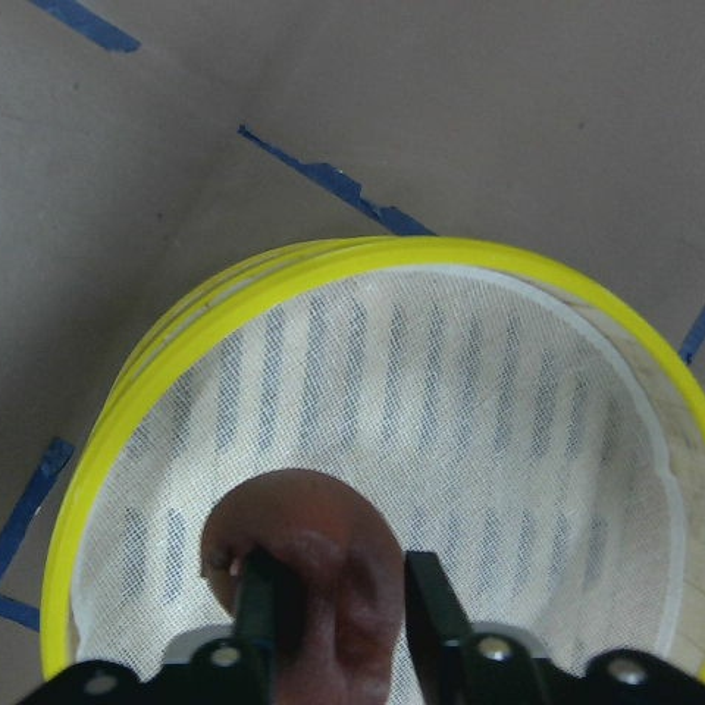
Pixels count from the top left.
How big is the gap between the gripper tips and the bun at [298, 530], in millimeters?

20 mm

